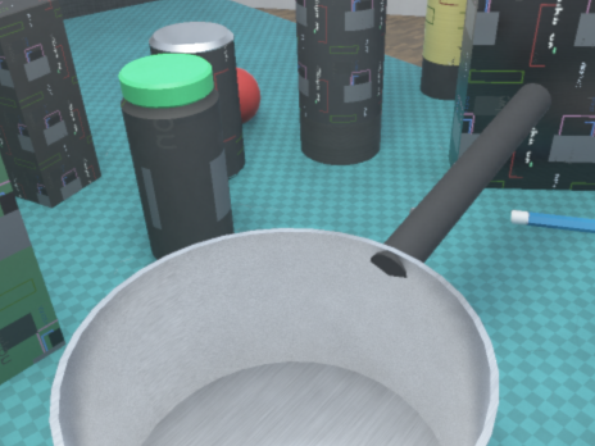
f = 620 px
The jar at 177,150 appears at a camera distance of 0.384 metres.
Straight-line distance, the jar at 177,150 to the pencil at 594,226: 0.308 metres.
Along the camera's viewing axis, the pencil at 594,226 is 0.456 metres out.
